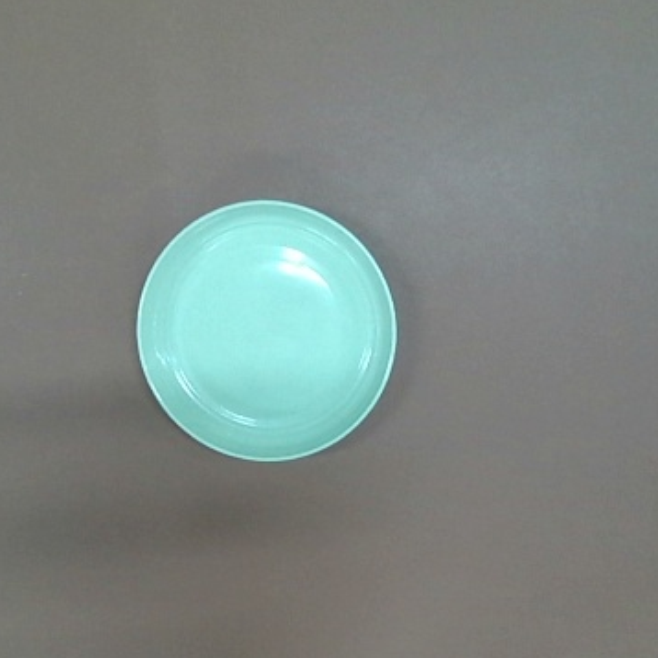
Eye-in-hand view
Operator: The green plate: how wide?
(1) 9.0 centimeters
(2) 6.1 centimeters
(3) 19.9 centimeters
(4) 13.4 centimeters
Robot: (3)
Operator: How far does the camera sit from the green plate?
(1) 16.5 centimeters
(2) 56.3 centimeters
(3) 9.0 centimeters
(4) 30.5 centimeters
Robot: (2)
